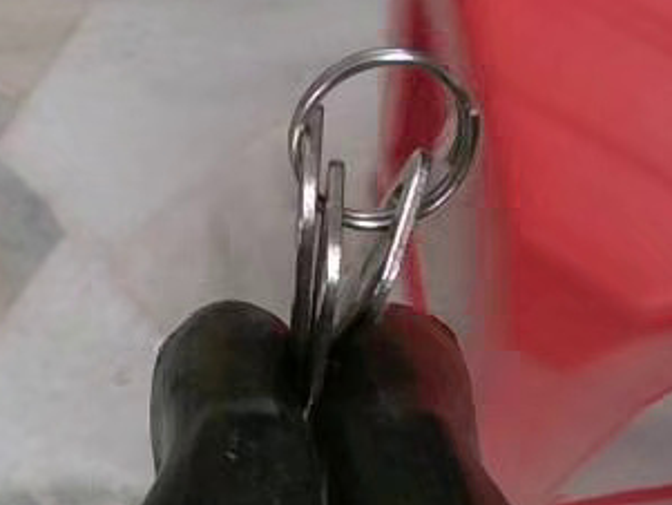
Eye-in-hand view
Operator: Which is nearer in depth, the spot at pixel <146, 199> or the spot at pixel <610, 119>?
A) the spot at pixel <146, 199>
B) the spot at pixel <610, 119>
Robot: B) the spot at pixel <610, 119>
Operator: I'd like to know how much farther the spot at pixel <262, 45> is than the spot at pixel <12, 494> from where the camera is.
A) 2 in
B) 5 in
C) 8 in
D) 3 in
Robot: B) 5 in
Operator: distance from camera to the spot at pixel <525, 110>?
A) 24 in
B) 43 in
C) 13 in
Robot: C) 13 in
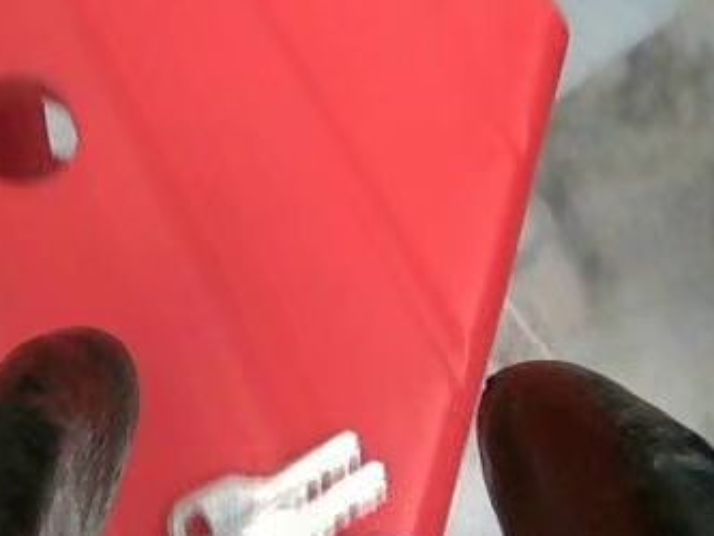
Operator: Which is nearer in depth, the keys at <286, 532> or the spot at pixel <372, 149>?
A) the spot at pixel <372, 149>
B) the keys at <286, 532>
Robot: B) the keys at <286, 532>
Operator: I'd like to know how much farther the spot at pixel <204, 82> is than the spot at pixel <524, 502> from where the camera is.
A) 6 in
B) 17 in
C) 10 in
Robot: A) 6 in
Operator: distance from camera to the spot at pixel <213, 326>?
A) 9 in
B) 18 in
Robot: A) 9 in
